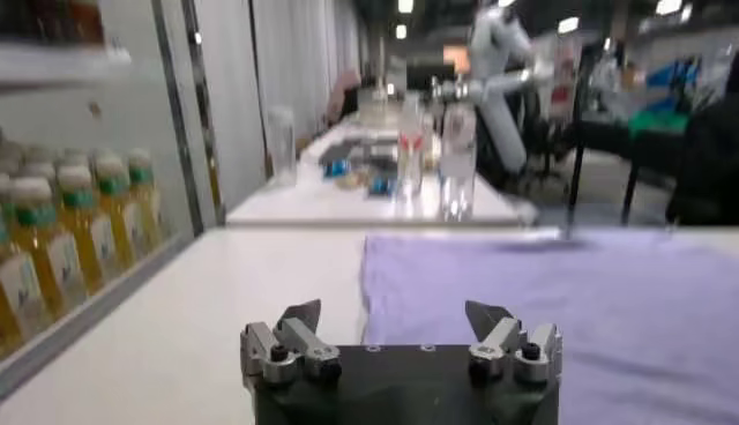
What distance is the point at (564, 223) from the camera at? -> about 293 centimeters
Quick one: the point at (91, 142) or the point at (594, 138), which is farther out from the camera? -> the point at (594, 138)
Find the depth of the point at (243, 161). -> about 270 centimeters
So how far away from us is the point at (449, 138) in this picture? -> about 72 centimeters
